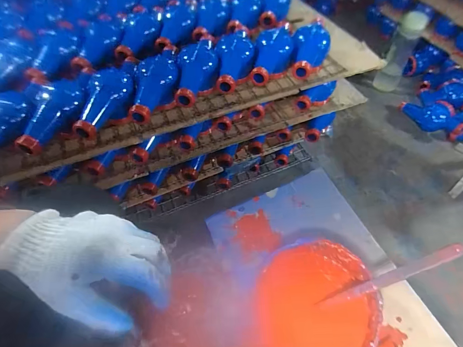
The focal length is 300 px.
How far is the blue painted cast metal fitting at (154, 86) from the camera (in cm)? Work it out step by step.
Endpoints: (156, 55), (145, 121)
True span ≈ 14.2 cm
Span in pixels = √((156 - 145)² + (121 - 55)²) = 67 px
Depth = focal length × true span / span in pixels = 300 × 14.2 / 67 = 63.6 cm
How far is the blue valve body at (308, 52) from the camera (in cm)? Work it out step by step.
Endpoints: (310, 23), (308, 76)
True span ≈ 12.9 cm
Span in pixels = √((310 - 308)² + (76 - 23)²) = 53 px
Depth = focal length × true span / span in pixels = 300 × 12.9 / 53 = 73.0 cm
